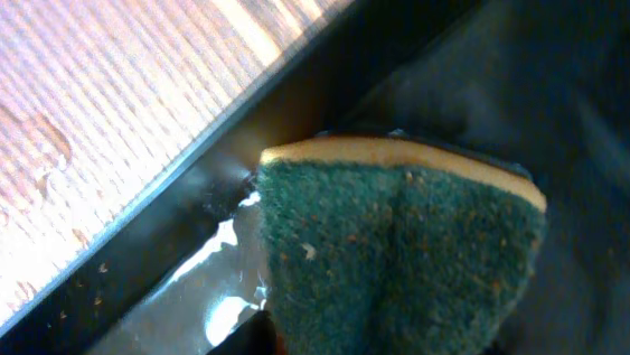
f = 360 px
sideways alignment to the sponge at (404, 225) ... Right 9 mm
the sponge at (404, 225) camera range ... 61 mm
